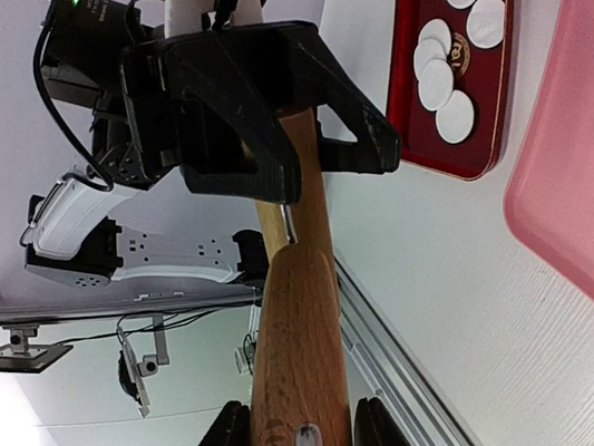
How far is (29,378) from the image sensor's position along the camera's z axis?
1.25 m

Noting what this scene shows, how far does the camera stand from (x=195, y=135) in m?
0.16

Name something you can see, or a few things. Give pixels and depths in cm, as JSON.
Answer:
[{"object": "handle", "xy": [299, 365], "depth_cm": 9.0}]

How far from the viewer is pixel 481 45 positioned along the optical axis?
31.2 cm

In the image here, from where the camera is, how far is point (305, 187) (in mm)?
145

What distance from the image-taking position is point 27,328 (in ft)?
2.35

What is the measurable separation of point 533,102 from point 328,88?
0.780 feet

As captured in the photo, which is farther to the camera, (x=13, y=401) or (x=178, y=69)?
(x=13, y=401)

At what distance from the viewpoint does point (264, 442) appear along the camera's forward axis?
0.07 m

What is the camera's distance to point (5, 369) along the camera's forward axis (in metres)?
0.59

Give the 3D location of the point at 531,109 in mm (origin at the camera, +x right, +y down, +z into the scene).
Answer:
(201, -98, 279)

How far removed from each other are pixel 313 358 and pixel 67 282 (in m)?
0.46

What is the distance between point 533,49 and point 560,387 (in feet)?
0.96

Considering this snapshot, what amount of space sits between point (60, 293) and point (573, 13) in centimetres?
96.1

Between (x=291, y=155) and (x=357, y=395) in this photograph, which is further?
(x=357, y=395)

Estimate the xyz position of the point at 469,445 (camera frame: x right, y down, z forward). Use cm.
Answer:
(18.9, 24.7, 34.6)

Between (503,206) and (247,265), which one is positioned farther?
(247,265)

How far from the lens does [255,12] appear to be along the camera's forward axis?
0.16 m
